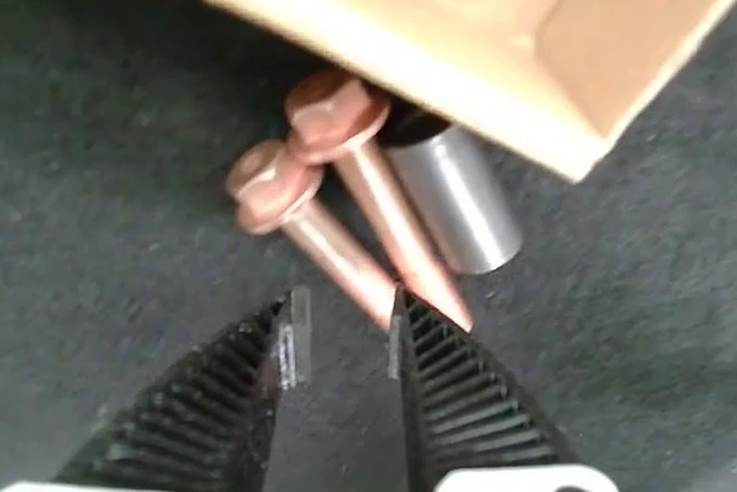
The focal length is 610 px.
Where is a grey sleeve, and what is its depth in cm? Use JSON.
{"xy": [455, 201], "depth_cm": 11.3}
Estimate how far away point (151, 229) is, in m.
0.13
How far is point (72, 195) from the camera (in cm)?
13.1
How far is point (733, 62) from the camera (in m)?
0.10
